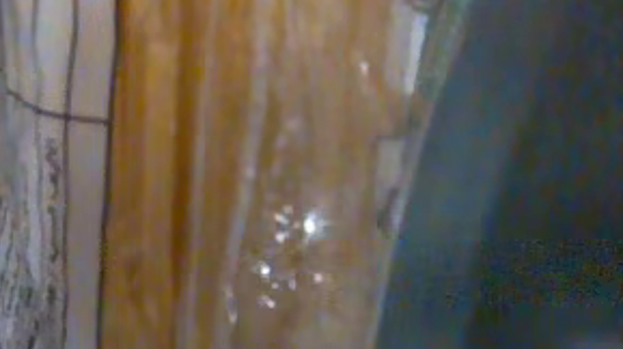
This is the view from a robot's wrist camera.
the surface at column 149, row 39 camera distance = 5.9 cm
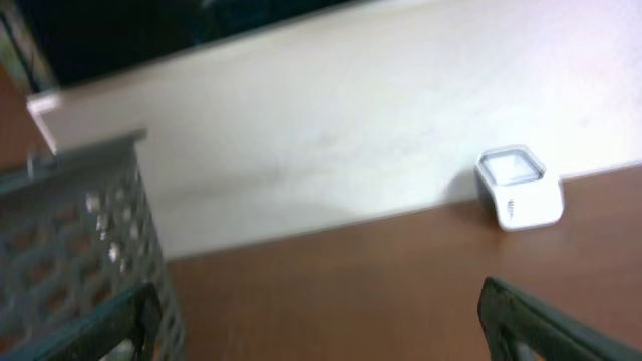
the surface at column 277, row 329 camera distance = 42.1 cm
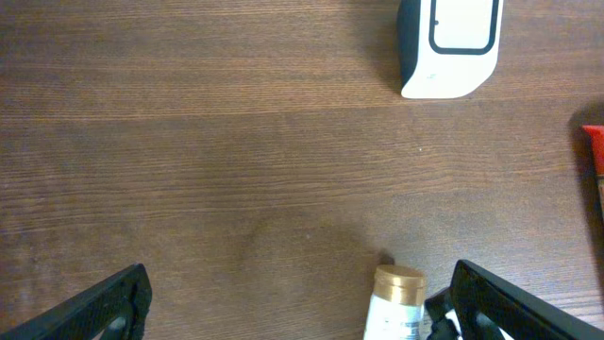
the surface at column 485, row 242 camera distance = 35.5 cm
